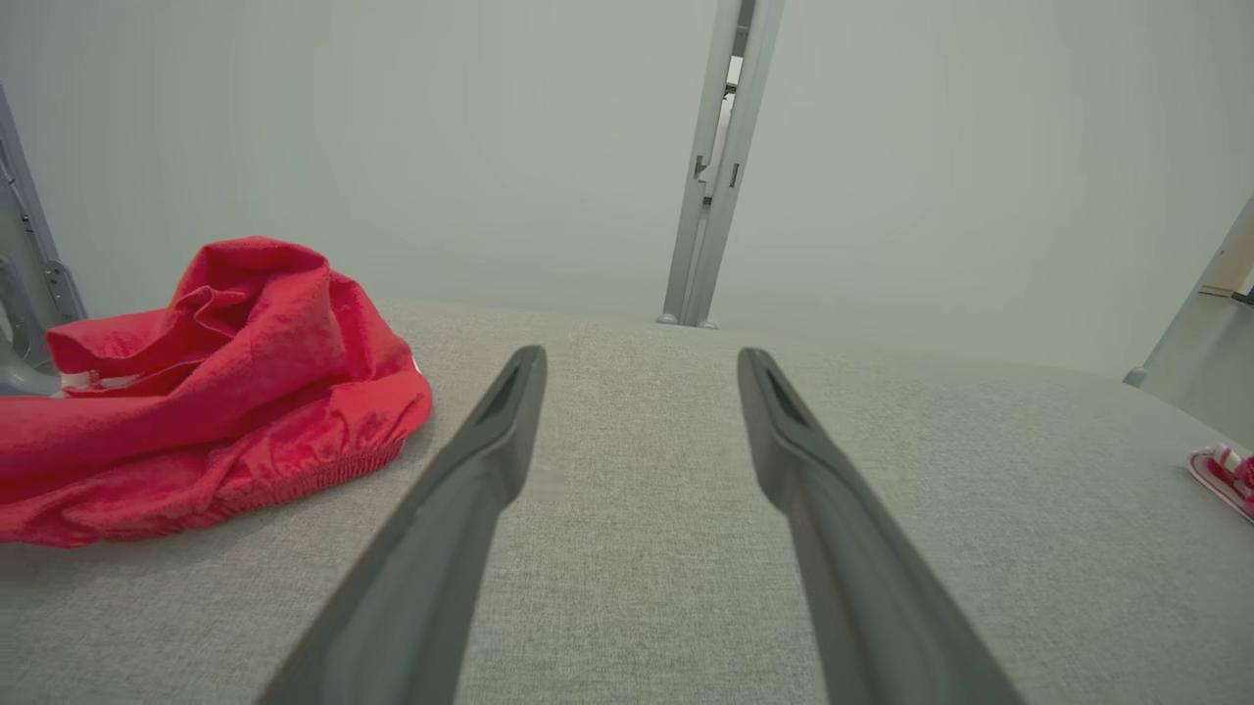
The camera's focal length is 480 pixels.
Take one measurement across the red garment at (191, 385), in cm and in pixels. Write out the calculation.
Physical size ≈ 10.4 cm
Endpoints: (167, 306), (231, 517)
Size in the image = √((231 − 167)² + (517 − 306)²) = 220 px
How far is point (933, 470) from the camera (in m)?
0.330
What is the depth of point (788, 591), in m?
0.236
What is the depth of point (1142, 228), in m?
0.796
